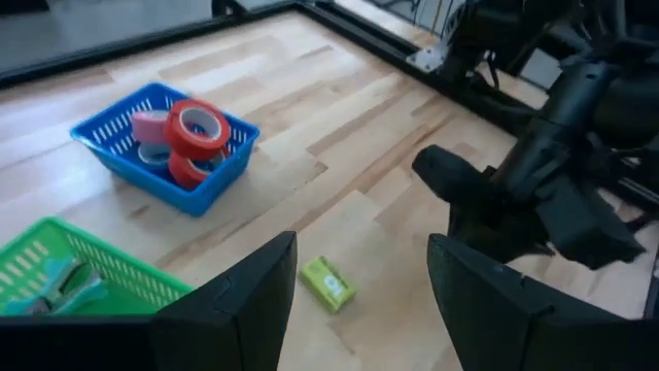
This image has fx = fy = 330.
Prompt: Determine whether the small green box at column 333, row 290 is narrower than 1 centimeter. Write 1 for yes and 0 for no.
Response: 0

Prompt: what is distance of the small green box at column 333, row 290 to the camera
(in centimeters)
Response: about 30 centimeters

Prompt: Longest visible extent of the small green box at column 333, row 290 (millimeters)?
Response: about 50 millimeters

